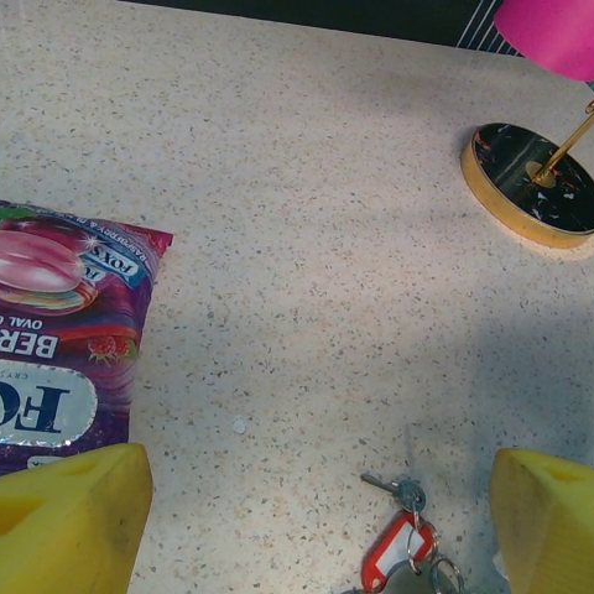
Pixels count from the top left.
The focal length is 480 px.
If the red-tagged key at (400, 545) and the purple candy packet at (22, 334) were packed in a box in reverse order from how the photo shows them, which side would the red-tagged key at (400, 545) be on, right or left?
left
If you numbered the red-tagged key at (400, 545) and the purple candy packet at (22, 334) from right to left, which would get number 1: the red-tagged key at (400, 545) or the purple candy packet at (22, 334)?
the red-tagged key
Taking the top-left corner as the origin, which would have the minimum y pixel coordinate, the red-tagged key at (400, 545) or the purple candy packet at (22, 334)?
the purple candy packet
